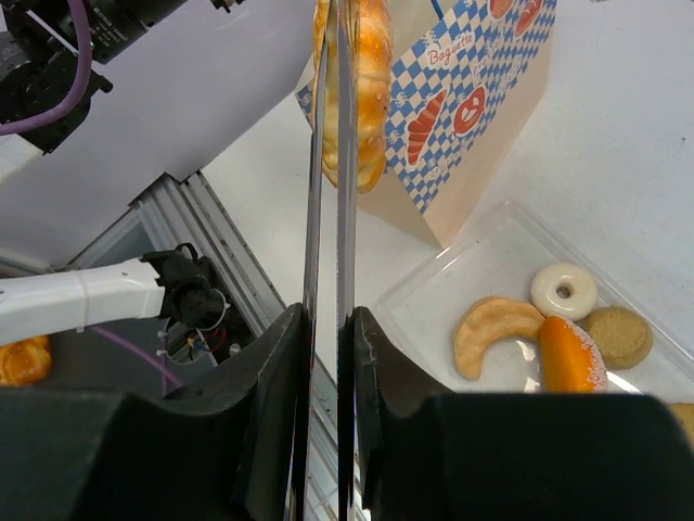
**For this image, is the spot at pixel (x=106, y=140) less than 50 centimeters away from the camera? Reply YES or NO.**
NO

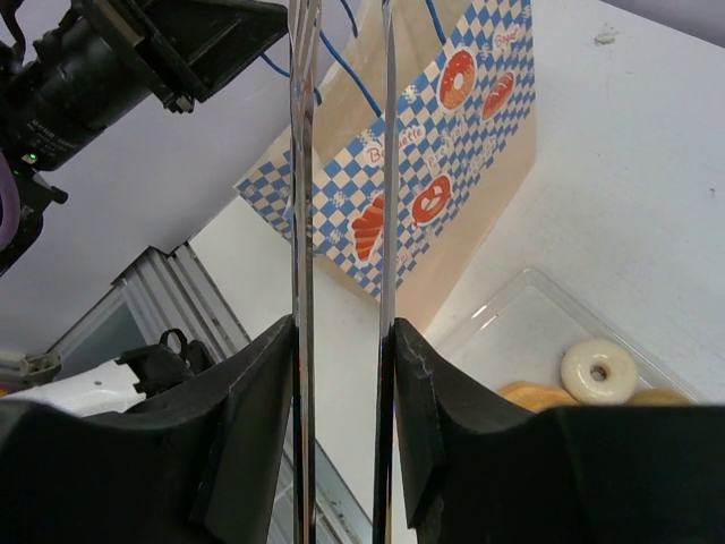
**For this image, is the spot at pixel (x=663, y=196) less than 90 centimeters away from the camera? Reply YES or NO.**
YES

